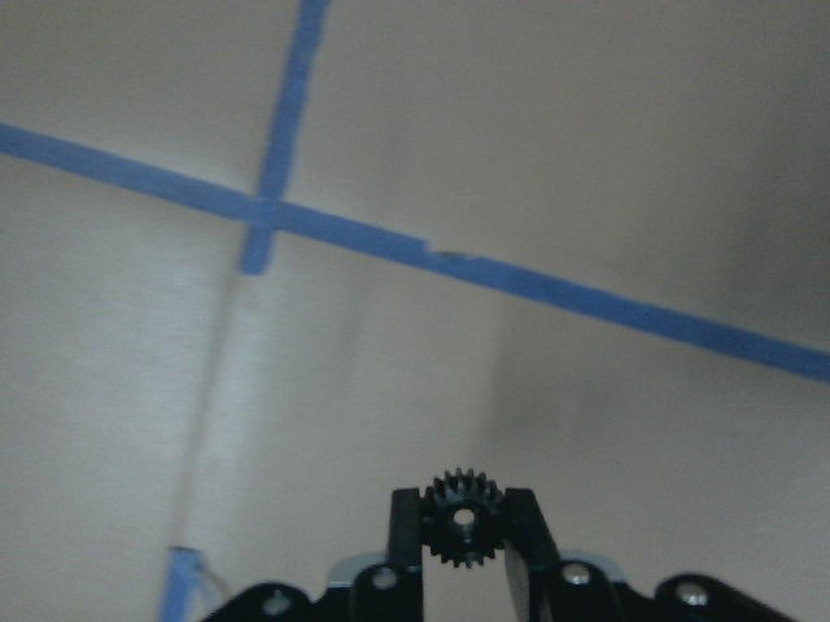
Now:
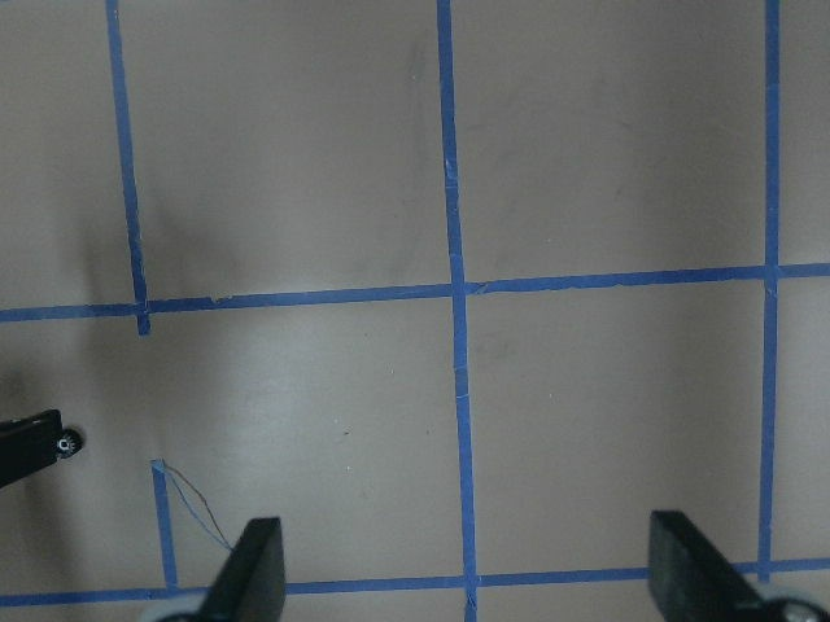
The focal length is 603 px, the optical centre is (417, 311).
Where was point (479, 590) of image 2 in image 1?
out of view
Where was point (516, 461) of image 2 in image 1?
out of view
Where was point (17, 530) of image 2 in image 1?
out of view
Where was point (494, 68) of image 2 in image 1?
out of view
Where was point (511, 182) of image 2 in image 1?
out of view
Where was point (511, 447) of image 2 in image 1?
out of view
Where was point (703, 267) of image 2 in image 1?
out of view
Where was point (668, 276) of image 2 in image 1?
out of view
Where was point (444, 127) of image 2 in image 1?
out of view
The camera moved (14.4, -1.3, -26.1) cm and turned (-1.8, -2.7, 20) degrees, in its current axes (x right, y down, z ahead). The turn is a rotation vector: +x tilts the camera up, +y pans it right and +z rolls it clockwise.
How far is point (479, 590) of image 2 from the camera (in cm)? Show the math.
In image 1: out of view, so can't triangulate
Estimated depth ~ 49.5 cm
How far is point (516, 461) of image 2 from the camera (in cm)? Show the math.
In image 1: out of view, so can't triangulate
Estimated depth ~ 48.1 cm
